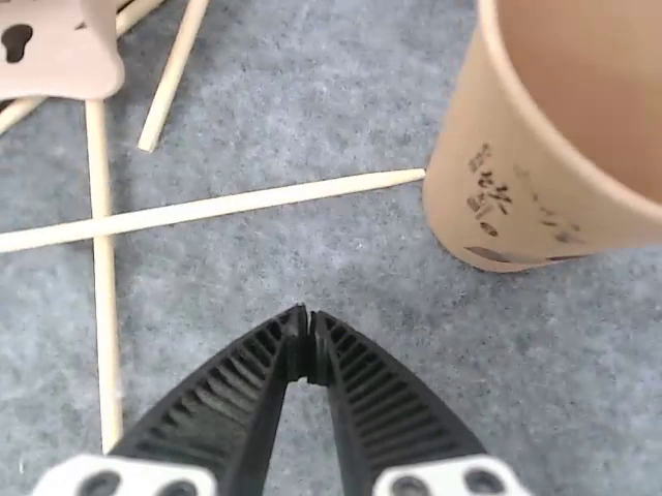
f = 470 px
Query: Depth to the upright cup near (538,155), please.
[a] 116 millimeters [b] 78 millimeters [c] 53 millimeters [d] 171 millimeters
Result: b
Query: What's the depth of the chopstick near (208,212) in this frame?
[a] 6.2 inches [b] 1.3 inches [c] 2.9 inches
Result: a
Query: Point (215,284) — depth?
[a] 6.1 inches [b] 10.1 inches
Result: a
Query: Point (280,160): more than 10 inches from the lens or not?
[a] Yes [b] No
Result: b
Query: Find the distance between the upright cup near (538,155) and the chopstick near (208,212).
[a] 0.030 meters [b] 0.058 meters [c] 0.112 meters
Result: c
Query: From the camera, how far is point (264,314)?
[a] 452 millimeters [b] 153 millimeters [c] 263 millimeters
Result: b
